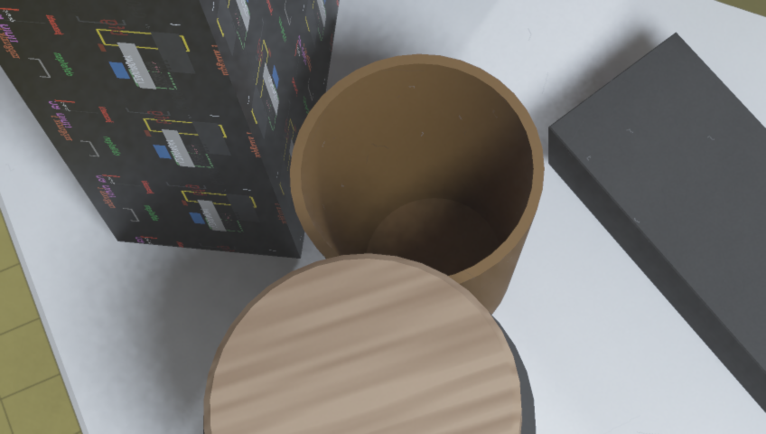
The point at (191, 95) or the point at (4, 83), which one's closer? Format: JSON
Answer: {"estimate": "point at (191, 95)"}
Report the depth value at the cup at (422, 170). (in meters) Format: JSON
Answer: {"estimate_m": 0.565}
what is distance of the point at (172, 193) to the camera
(in meters) Format: JSON
Answer: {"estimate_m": 0.538}
If you measured straight from the cup at (422, 170) to the point at (74, 321) with a ruler, what would you get in meters? Format: JSON
Answer: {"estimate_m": 0.122}
Camera-to-point at (658, 192) range in meters? Format: JSON
Answer: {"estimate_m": 0.547}
Between the point at (658, 192) and the point at (191, 95), how far is it in meters? Format: JSON
Answer: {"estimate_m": 0.158}
The point at (732, 378) — depth in meters? Format: JSON
Answer: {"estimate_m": 0.557}
Estimate the depth separation of the point at (74, 321) relative to the point at (257, 367). (in meters) Format: JSON
Answer: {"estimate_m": 0.144}
